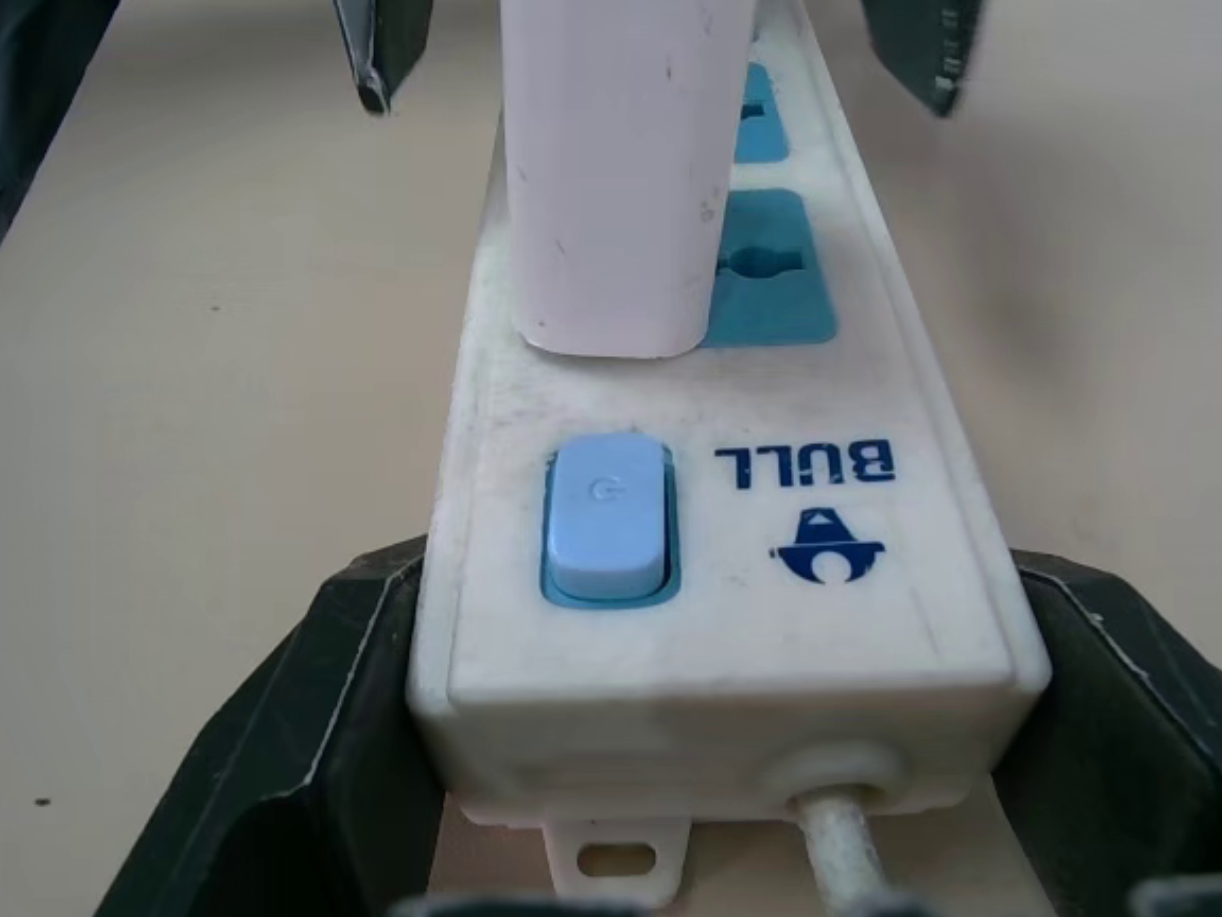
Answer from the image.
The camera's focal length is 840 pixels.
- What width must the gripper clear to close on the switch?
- 1.1cm
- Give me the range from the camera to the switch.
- 8.0cm
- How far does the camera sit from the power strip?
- 7.1cm
